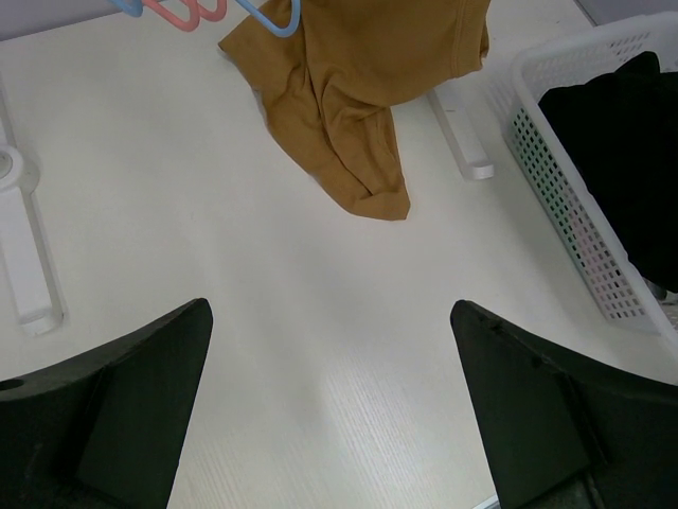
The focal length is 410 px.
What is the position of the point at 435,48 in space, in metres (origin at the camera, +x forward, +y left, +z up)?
(0.379, -0.088, 0.194)

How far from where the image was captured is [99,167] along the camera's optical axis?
46.6 centimetres

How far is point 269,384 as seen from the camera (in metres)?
0.413

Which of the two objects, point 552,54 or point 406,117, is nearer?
point 552,54

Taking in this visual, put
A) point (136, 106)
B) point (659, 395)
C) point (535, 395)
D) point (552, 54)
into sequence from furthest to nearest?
point (136, 106) → point (552, 54) → point (535, 395) → point (659, 395)

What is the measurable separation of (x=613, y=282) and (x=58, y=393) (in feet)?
1.560

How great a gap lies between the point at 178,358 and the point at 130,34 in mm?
562

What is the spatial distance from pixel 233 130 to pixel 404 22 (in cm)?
22.7

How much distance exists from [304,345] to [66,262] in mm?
266

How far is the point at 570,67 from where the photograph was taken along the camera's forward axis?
479mm

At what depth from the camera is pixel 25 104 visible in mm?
481

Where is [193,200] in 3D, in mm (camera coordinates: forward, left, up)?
(464, 166, 65)

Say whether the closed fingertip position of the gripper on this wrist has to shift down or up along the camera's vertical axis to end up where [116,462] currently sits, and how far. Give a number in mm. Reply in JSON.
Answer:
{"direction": "down", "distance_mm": 24}

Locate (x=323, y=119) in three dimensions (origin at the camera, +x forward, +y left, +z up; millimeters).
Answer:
(497, 20, 168)

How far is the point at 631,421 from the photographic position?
6.2 cm

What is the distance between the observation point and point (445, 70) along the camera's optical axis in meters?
0.386

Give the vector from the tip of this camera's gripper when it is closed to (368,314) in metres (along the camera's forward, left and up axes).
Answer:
(0.295, -0.031, -0.041)

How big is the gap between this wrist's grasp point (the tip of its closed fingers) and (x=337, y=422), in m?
0.296

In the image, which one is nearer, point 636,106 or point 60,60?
point 636,106

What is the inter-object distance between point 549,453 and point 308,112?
1.581ft

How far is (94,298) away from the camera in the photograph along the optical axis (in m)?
0.422

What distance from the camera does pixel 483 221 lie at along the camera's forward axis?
49.2cm

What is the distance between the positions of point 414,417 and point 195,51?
1.681 ft

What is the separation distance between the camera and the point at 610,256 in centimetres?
40.2

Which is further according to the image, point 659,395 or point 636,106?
point 636,106

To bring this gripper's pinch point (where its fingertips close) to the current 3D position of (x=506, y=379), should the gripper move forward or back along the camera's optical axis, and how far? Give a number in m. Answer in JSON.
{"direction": "back", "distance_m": 0.044}

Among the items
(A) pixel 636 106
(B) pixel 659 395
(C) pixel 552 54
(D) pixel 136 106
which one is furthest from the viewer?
(D) pixel 136 106
